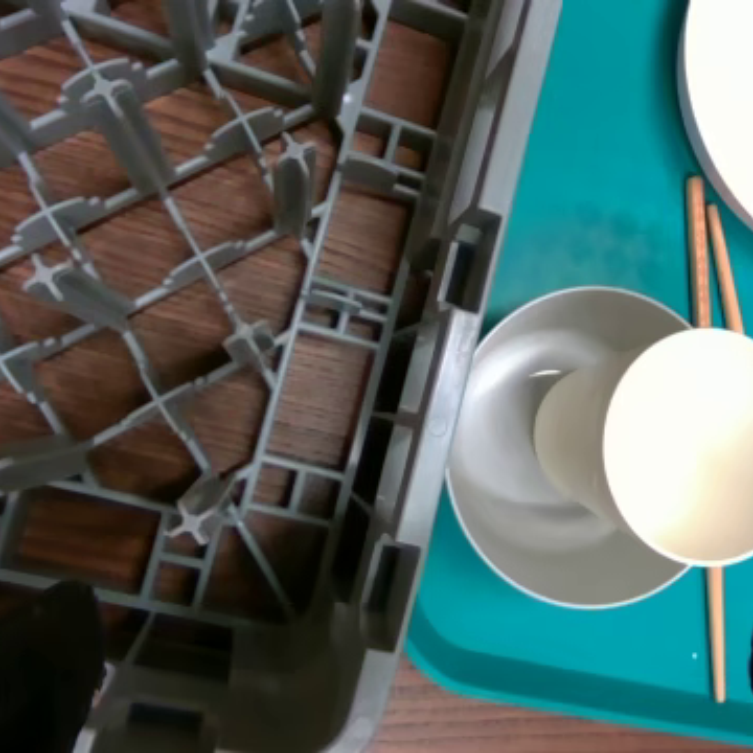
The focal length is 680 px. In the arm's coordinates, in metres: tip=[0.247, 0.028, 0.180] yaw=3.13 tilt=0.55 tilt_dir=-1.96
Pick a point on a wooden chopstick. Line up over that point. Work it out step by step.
Wooden chopstick: pixel (695, 180)
Where the gripper would land: (329, 485)
Offset right in the picture: about 0.166 m
Offset up in the picture: about 0.137 m
Picture right, in the arm's axes = (cos(yaw), sin(yaw)) = (cos(3.13), sin(3.13)) = (-1.000, 0.012)
Picture up, in the arm's axes = (-sin(yaw), cos(yaw)) = (-0.012, -1.000)
Move = offset right * picture right + offset up * picture up = 0.166 * (-1.000, 0.012) + 0.137 * (-0.012, -1.000) = (-0.168, -0.135) m
Target = tip + move = (0.247, 0.028) + (-0.168, -0.135) = (0.079, -0.107) m
Distance to move = sqrt((-0.168)^2 + (-0.135)^2) = 0.216 m
Lined up before moving (within 0.02 m)? 0.216 >= 0.02, so no
